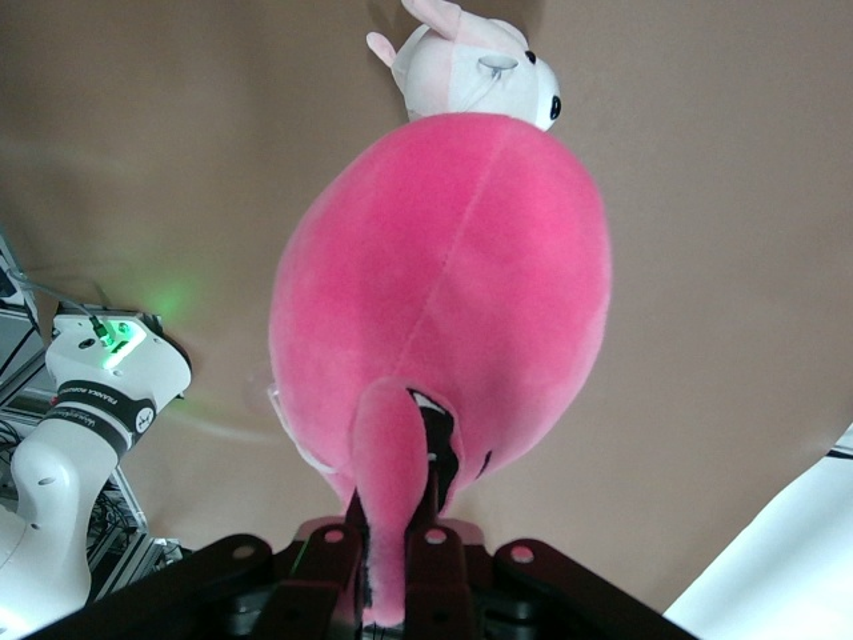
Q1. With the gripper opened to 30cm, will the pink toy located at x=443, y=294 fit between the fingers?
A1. yep

